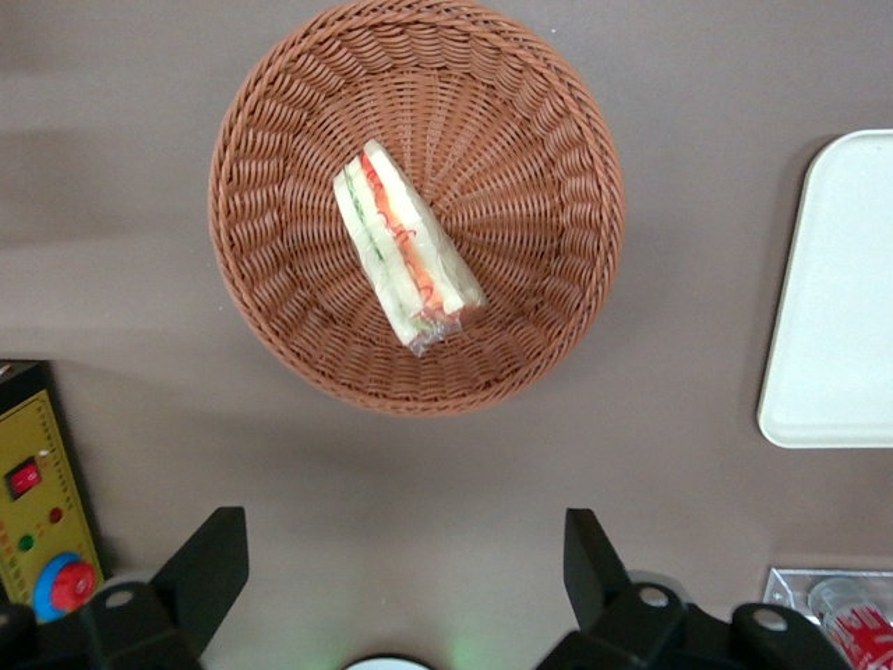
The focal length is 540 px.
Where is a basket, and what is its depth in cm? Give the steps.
Pixel: (558, 155)
Edge pixels: (208, 207), (623, 207)
Apparent size = 623 - 208 = 415 px
Actual size: about 28.9 cm
Distance from the camera = focal length * actual size / apparent size = 540 * 28.9 / 415 = 37.6 cm
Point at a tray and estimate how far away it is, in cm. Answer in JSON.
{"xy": [837, 309], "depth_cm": 44.3}
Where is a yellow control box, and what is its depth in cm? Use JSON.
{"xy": [35, 489], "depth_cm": 47.9}
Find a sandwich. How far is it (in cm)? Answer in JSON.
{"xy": [406, 251], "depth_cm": 34.3}
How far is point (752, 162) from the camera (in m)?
0.405
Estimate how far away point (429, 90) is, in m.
0.387
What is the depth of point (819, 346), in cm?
45.6
